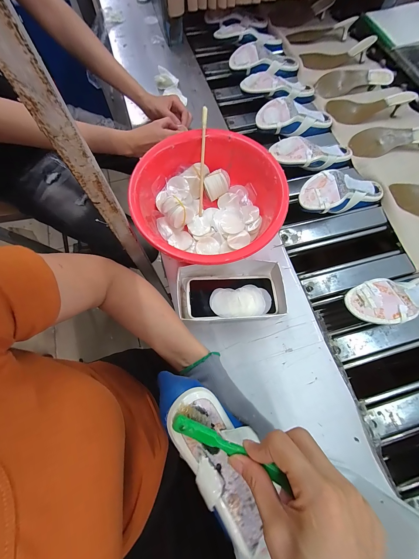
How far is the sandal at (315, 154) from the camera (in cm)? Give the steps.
Edges: (269, 147), (349, 162)
Real span ≈ 20.4 cm
Span in the image = √((349 - 269)² + (162 - 147)²) = 81 px
Focal length ≈ 240 px
Distance from the camera = focal length · real span / span in the image = 240 · 20.4 / 81 = 60.4 cm
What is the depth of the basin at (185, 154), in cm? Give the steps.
Edges: (128, 196), (289, 196)
Real span ≈ 31.7 cm
Span in the image = 289 - 128 = 161 px
Distance from the camera = focal length · real span / span in the image = 240 · 31.7 / 161 = 47.3 cm
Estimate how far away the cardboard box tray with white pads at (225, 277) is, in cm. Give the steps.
Edges: (177, 295), (284, 287)
Real span ≈ 20.1 cm
Span in the image = √((284 - 177)² + (295 - 287)²) = 107 px
Distance from the camera = focal length · real span / span in the image = 240 · 20.1 / 107 = 45.1 cm
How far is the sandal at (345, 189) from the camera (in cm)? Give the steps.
Edges: (299, 193), (383, 192)
Real span ≈ 19.9 cm
Span in the image = √((383 - 299)² + (193 - 192)²) = 84 px
Distance from the camera = focal length · real span / span in the image = 240 · 19.9 / 84 = 56.9 cm
